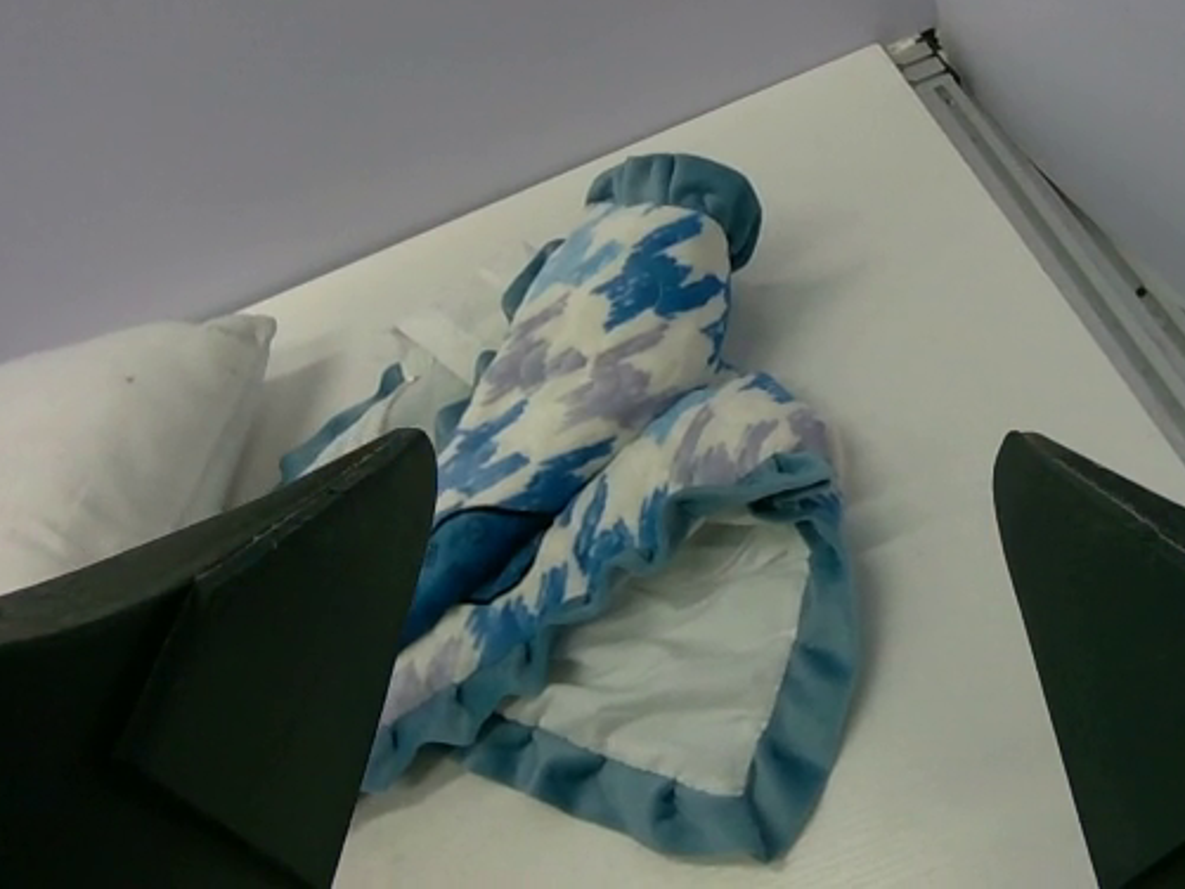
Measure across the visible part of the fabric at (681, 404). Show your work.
True size ≈ 36.6 cm
Endpoints: (590, 816), (733, 174)
Apparent size = √((733 − 590)² + (816 − 174)²) = 658 px
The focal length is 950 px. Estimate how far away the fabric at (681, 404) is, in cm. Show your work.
Distance from the camera = focal length × true size ÷ apparent size = 950 × 36.6 ÷ 658 = 52.8 cm
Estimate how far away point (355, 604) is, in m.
0.12
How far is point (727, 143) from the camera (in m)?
0.81
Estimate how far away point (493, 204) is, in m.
0.86
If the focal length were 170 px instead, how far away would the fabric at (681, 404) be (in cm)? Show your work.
Distance from the camera = focal length × true size ÷ apparent size = 170 × 36.6 ÷ 658 = 9.5 cm
